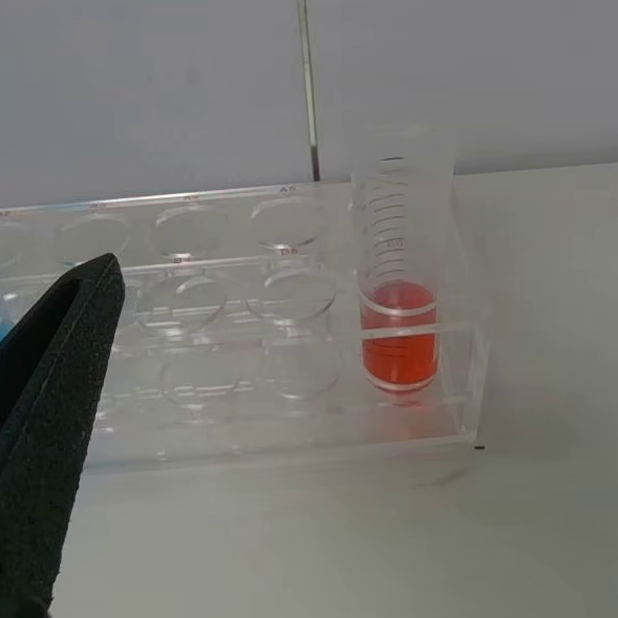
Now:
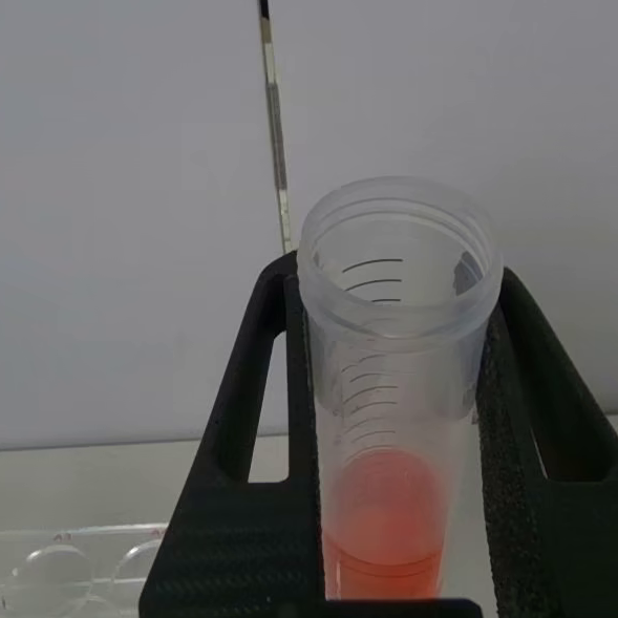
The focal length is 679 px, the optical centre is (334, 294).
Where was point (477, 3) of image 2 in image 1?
out of view
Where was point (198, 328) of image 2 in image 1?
[207, 70]
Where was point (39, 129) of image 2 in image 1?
out of view
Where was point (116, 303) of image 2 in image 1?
[126, 40]
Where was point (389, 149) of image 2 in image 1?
out of view
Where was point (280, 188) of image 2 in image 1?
out of view
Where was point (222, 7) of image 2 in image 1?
out of view
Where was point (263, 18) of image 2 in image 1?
out of view
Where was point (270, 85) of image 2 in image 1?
out of view
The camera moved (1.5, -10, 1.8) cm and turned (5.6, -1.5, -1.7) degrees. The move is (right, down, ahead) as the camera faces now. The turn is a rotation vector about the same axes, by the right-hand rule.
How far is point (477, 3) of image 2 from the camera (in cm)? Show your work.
Same point in image 1: out of view, so can't triangulate
Depth by eye ~ 24.8 cm
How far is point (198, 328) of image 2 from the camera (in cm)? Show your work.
Same point in image 1: (207, 70)
Lens distortion: small
Without the rotation = (207, 70) rotated by (-5.6, 1.5, 1.7) degrees = (234, 139)
Disparity in y = 139 - 328 = -189 px
Pixels from centre = 139 - 294 = -155 px
Depth = (focal length * move down - pixels from centre * move ahead) / disparity = (679 * (-10) - (-155) * 1.8) / (-189) = (-6790 - (-279)) / (-189) = -6511 / (-189) = 34.4 cm
